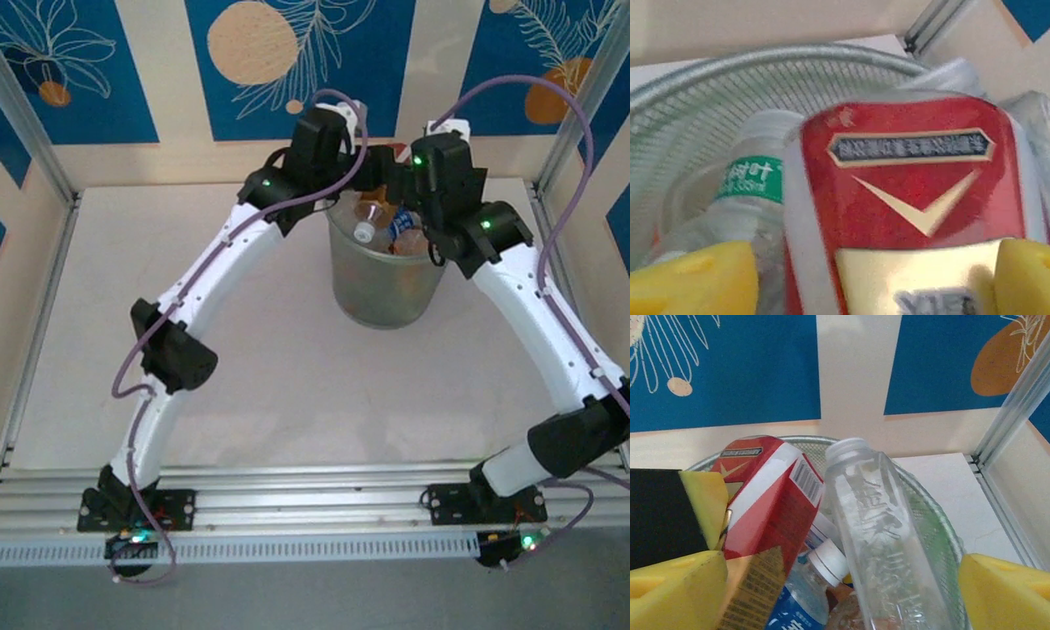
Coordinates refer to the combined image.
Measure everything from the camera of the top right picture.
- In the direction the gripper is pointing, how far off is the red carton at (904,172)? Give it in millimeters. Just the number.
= 16
